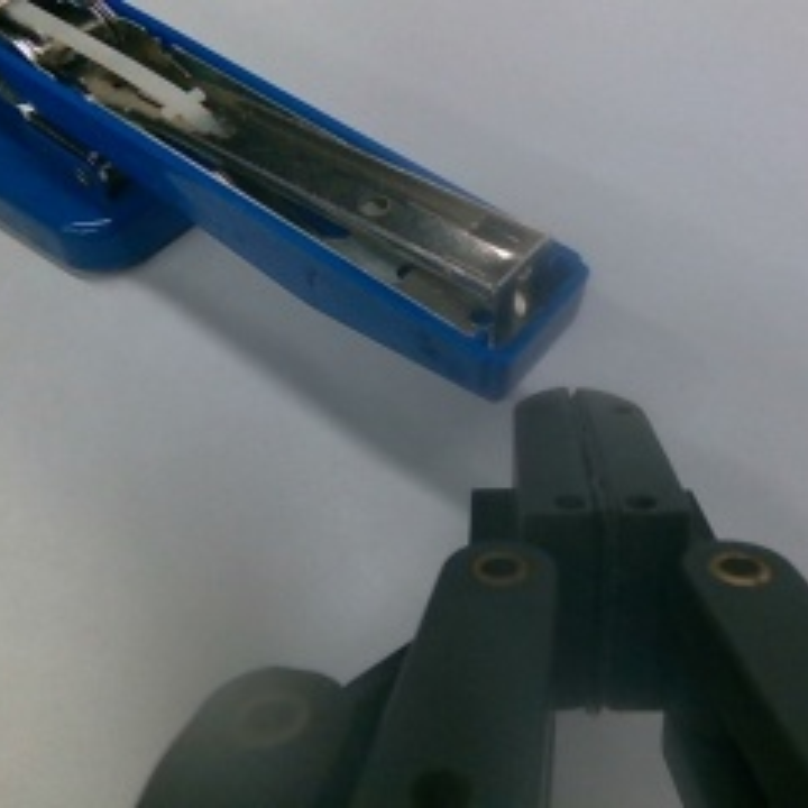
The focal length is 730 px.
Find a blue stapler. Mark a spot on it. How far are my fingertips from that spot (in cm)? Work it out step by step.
Where the fingertips would meet: pixel (564, 459), depth ~ 11.2 cm
Blue stapler: pixel (95, 129), depth ~ 12.3 cm
Forward = object depth - fingertip depth = 12.3 - 11.2 = 1.1 cm
Right of the fingertips ~ -7.8 cm
Down from the fingertips ~ -5.5 cm
Straight-line distance = sqrt(forward**2 + right**2 + down**2) = sqrt(1.1**2 + (-7.8)**2 + (-5.5)**2) = 9.6 cm
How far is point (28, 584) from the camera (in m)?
0.111
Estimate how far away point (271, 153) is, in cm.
11.6
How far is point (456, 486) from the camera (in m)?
0.126
